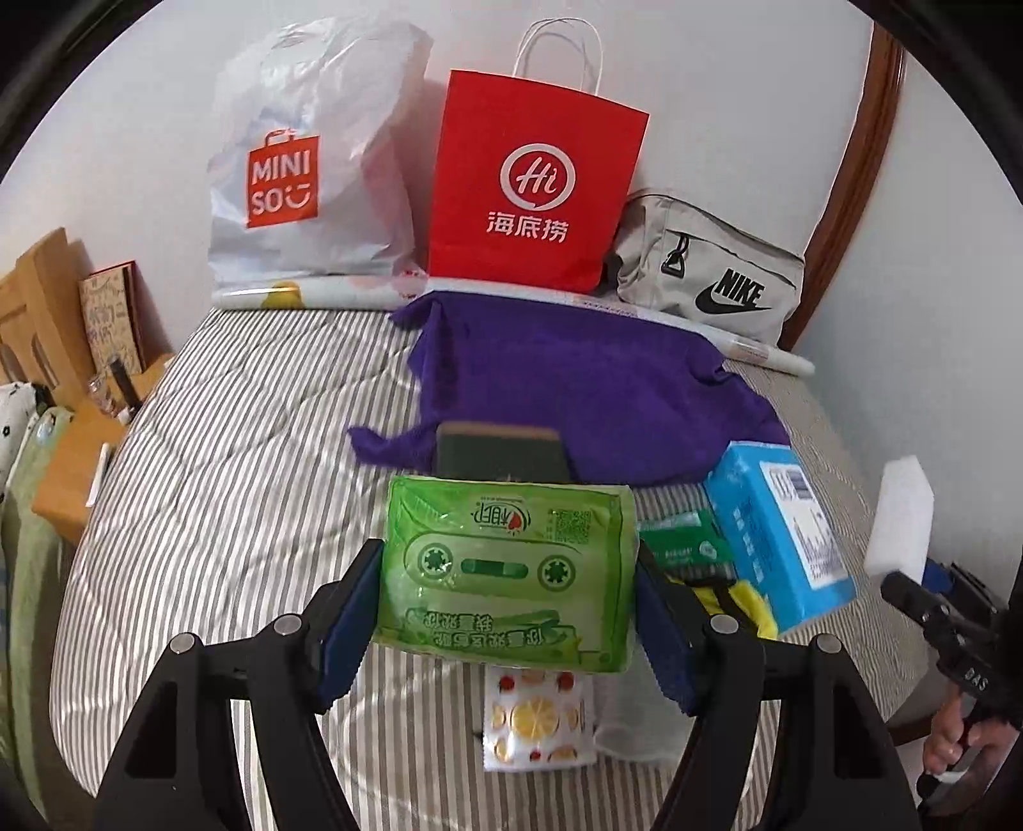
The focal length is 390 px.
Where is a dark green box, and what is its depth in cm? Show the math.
Pixel: (502, 450)
Edge pixels: (436, 450), (567, 456)
Apparent span = √((567 − 436)² + (456 − 450)²) = 131 px
True span ≈ 7.7 cm
Depth = focal length × true span / apparent span = 390 × 7.7 / 131 = 22.9 cm
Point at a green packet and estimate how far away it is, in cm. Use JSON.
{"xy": [684, 546], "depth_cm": 27.5}
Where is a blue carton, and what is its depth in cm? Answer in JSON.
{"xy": [776, 544], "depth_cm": 22.4}
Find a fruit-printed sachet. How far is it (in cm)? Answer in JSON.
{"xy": [537, 719], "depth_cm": 17.5}
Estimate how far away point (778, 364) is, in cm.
50.3
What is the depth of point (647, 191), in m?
0.420
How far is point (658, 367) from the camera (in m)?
0.415
